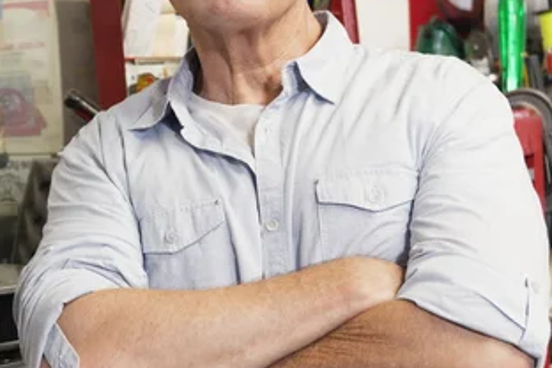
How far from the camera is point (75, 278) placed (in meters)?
1.84

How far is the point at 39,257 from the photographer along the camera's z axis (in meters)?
1.90

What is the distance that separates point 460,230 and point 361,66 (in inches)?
12.5

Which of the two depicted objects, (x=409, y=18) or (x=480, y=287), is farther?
(x=409, y=18)

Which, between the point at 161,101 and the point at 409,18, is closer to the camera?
the point at 161,101

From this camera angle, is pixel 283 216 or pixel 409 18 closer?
pixel 283 216

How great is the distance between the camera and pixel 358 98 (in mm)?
1916

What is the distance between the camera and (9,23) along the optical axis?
3223mm

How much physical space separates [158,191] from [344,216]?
0.26m

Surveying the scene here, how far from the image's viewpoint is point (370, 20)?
4076mm

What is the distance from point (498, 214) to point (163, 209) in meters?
0.43

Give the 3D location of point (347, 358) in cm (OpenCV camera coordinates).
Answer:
(8, 20, 175)

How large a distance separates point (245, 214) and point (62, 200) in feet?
0.86

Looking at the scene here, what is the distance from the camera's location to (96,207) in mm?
1923

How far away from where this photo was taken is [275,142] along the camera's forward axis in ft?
6.25

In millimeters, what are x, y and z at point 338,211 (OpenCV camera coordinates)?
(78, 34, 1836)

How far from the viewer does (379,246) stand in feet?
6.03

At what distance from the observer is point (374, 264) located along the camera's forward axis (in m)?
1.79

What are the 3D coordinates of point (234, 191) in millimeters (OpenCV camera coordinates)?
(-53, 10, 1897)

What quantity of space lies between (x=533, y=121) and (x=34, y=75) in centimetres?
110

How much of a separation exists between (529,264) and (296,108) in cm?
37
